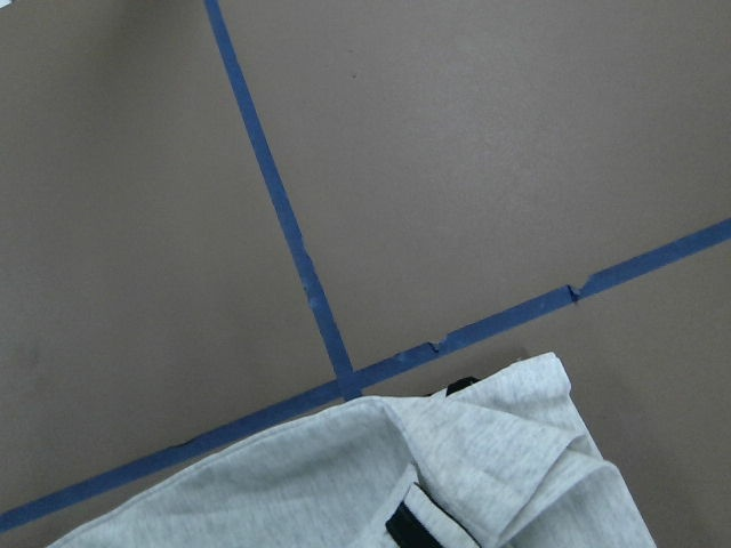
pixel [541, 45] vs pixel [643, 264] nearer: Pixel [643, 264]
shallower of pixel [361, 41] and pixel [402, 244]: Pixel [402, 244]
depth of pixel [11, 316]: 33.5 centimetres
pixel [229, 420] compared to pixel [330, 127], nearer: Pixel [229, 420]
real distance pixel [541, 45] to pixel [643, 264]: 15.3 centimetres
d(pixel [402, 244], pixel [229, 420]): 13.6 centimetres
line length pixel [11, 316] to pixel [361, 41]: 29.0 centimetres
